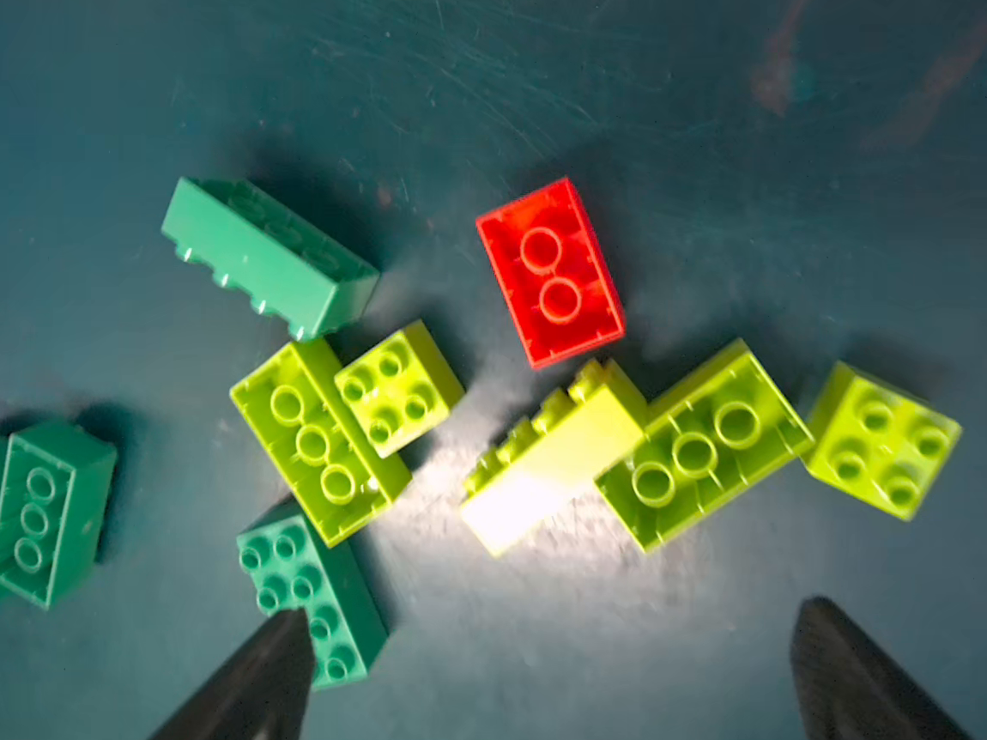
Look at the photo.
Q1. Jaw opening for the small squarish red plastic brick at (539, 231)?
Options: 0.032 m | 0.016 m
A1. 0.032 m

